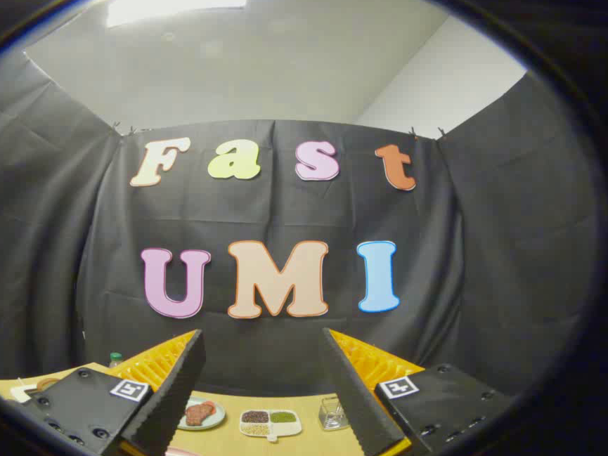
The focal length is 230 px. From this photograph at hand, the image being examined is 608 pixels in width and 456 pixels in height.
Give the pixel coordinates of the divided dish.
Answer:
(270,423)

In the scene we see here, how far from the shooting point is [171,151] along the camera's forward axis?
0.883 m

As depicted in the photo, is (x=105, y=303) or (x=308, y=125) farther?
(x=308, y=125)

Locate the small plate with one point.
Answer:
[215,421]

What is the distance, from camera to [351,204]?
88.7 cm

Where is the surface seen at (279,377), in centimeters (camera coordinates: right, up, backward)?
(-6.3, -60.2, -64.6)

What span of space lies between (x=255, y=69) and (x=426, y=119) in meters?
1.449

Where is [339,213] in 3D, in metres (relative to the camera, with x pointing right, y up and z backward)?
(0.135, 0.062, -0.868)

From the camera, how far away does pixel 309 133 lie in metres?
1.004

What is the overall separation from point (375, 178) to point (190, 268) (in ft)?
2.804

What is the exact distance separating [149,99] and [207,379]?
8.407ft

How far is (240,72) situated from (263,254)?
1.882 meters

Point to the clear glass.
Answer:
(333,413)

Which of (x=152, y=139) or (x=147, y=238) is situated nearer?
(x=147, y=238)

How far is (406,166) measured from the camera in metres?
1.020

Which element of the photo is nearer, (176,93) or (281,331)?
(281,331)

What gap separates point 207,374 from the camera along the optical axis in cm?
61.1

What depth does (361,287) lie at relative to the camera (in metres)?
0.790

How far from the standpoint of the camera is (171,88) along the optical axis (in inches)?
58.50

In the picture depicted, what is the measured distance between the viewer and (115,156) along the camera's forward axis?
0.839 metres

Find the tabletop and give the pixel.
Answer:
(296,454)
